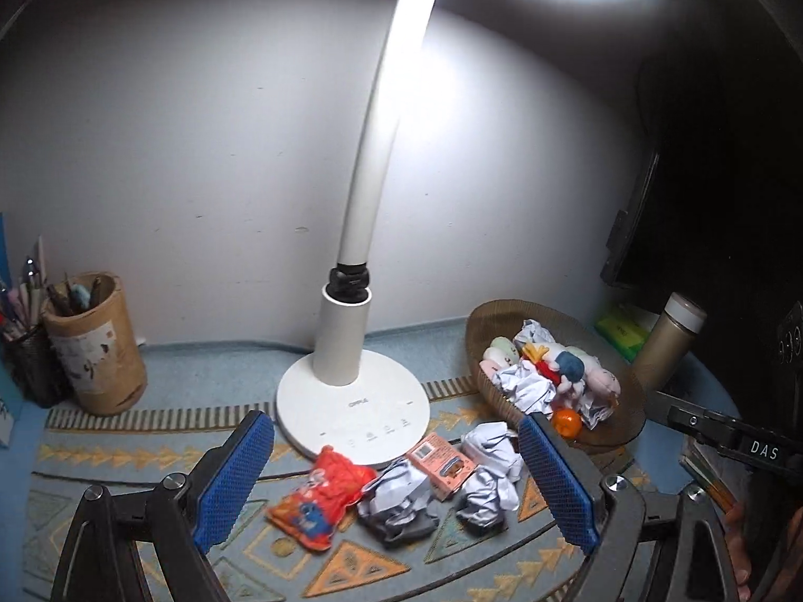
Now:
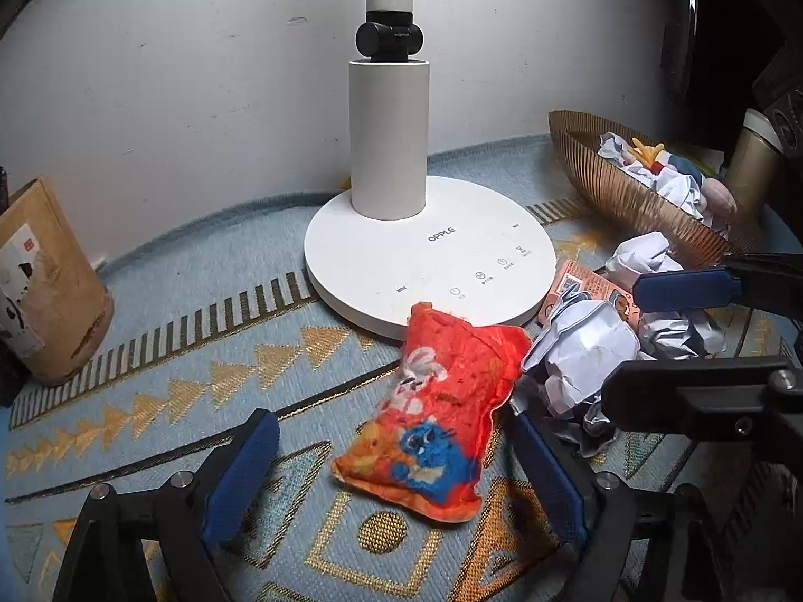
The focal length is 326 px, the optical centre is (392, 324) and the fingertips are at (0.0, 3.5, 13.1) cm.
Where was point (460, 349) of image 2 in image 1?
[337, 474]
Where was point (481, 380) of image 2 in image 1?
[344, 491]
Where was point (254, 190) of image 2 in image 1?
[255, 334]
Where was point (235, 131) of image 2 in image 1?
[250, 296]
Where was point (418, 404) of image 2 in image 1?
[310, 493]
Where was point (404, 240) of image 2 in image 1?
[335, 402]
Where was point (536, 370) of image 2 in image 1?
[370, 493]
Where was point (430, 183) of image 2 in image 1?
[365, 360]
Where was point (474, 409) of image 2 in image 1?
[337, 502]
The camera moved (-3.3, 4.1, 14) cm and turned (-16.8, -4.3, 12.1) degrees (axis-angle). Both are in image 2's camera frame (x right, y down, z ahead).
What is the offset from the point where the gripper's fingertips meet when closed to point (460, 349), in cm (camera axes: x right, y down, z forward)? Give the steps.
Match in image 1: (337, 474)
Lens distortion: too large to triangulate
Estimated depth ≈ 12.5 cm
Right of the camera = (x - centre x) · depth / focal length = (460 - 392) · 12.5 / 326 = 2.6 cm
Down from the camera = (y - centre y) · depth / focal length = (349 - 324) · 12.5 / 326 = 1.0 cm
Offset = (right, down, depth) - fingertips = (2.6, 1.0, 12.5) - (0.0, 3.5, 13.1) = (2.6, -2.5, -0.6) cm
Between the fingers? no
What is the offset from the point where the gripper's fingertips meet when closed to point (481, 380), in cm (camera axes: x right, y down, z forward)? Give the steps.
Match in image 1: (344, 491)
Lens distortion: too large to triangulate
Estimated depth ≈ 11.8 cm
Right of the camera = (x - centre x) · depth / focal length = (481 - 392) · 11.8 / 326 = 3.2 cm
Down from the camera = (y - centre y) · depth / focal length = (380 - 324) · 11.8 / 326 = 2.0 cm
Offset = (right, down, depth) - fingertips = (3.2, 2.0, 11.8) - (0.0, 3.5, 13.1) = (3.2, -1.5, -1.3) cm
Between the fingers? maybe
